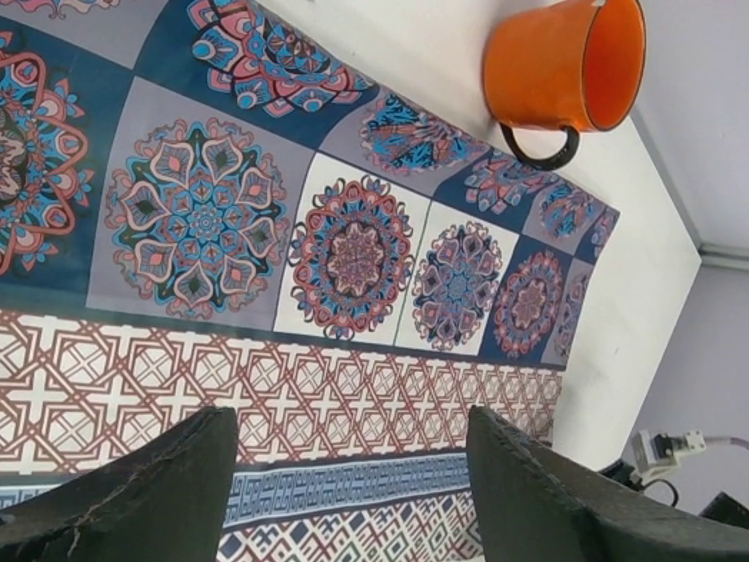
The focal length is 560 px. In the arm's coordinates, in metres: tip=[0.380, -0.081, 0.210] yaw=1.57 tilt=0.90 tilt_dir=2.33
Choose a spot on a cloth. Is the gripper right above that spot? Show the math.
Cloth: at (247, 243)
Spot straight below the gripper: (99, 300)
Offset right in the picture ≈ 0.088 m
Offset up in the picture ≈ 0.022 m
Picture right, in the arm's axes = (cos(yaw), sin(yaw)) = (cos(1.57), sin(1.57)) = (0.001, 1.000)
Picture up, in the arm's axes = (-sin(yaw), cos(yaw)) = (-1.000, 0.001)
Move = offset right × picture right + offset up × picture up = 0.088 × (0.001, 1.000) + 0.022 × (-1.000, 0.001) = (-0.022, 0.088) m
Target = tip + move = (0.380, -0.081) + (-0.022, 0.088) = (0.358, 0.007) m
Length of the move = √((-0.022)² + 0.088²) = 0.091 m
Lined up (within 0.02 m)? 0.091 ≥ 0.02, so no
